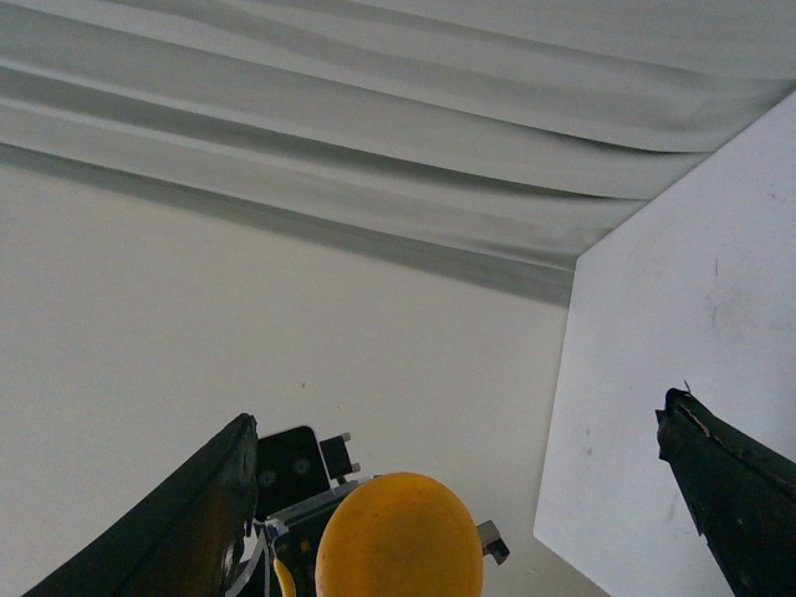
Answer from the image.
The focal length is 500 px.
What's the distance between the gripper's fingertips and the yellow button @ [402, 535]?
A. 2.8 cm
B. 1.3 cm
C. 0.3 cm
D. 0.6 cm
A
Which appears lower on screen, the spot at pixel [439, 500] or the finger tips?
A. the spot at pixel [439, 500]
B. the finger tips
A
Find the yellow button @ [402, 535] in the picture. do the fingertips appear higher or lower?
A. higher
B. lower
A
